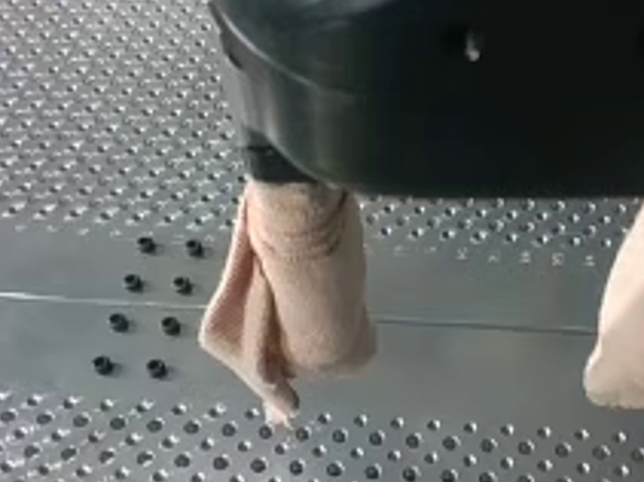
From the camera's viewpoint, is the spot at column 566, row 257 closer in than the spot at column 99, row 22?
Yes.
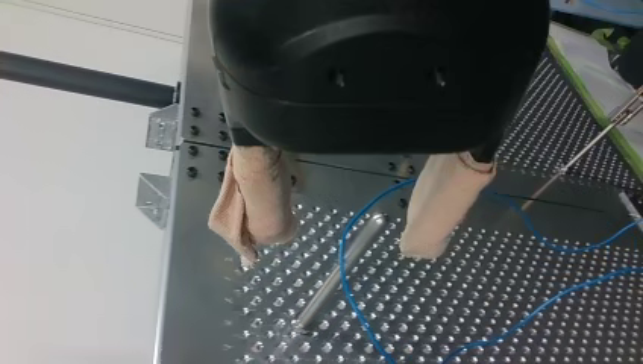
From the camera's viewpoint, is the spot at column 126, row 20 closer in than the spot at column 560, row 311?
No.
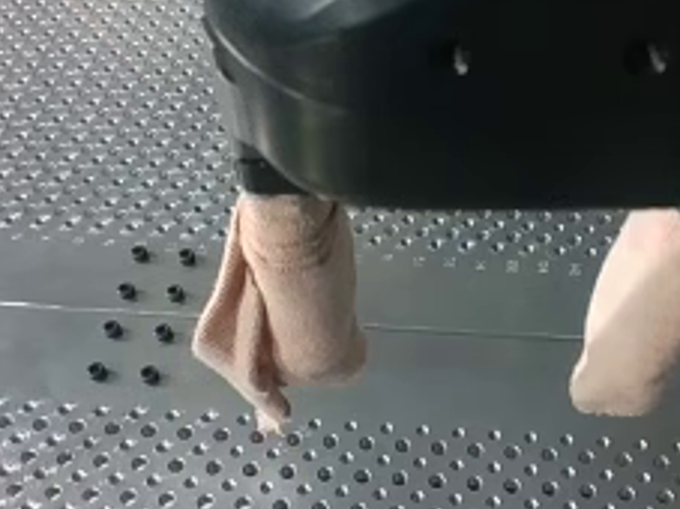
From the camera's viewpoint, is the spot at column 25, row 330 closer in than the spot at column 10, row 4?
Yes.
